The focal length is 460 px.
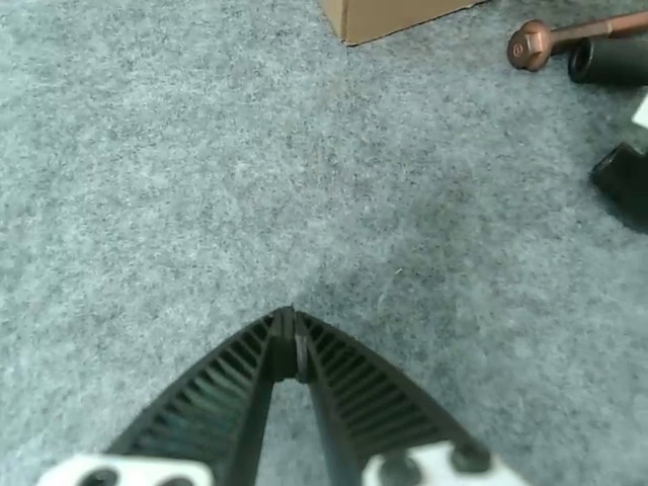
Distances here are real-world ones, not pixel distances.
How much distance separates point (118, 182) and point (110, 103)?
0.132 ft

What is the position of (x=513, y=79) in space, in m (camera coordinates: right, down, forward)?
(0.087, -0.074, 0.208)

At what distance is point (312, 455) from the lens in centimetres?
14.9

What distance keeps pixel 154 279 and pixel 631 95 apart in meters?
0.220

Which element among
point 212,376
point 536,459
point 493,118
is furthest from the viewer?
point 493,118

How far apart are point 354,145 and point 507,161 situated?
6.4cm

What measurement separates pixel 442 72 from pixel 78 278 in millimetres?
176

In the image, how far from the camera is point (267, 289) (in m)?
0.170

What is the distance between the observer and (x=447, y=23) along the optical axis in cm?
22.1

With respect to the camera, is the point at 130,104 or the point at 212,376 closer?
the point at 212,376

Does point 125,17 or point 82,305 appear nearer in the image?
point 82,305

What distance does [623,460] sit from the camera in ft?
0.492

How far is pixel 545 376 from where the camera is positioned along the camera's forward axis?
6.30 inches

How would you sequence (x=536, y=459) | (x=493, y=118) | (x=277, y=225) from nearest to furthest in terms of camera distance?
(x=536, y=459)
(x=277, y=225)
(x=493, y=118)

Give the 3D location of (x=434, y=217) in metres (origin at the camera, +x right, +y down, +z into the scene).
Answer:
(0.045, -0.010, 0.182)

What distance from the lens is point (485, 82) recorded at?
20.7cm

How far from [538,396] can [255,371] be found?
10.8 cm

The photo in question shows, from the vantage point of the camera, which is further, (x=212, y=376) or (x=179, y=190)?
(x=179, y=190)

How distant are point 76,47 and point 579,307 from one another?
0.241 metres

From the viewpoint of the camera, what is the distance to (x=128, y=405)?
154 mm

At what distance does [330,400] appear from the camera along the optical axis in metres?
0.094

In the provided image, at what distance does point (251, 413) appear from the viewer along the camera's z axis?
9.2 cm

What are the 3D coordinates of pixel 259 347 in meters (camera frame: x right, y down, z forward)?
(-0.015, 0.026, 0.111)
